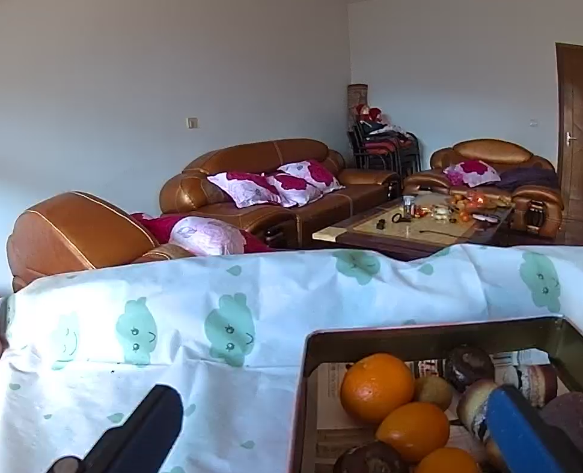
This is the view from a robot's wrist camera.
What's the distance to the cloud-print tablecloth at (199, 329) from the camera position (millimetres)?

About 305 mm from the camera.

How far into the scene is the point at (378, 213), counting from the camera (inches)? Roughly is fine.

Depth: 81 in.

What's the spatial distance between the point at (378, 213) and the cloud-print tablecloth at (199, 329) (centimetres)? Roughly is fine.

Roughly 186 cm in a straight line.

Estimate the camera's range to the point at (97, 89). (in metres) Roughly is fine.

That's 2.12 m.

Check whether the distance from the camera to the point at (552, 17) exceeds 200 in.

no

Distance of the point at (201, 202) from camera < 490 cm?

yes

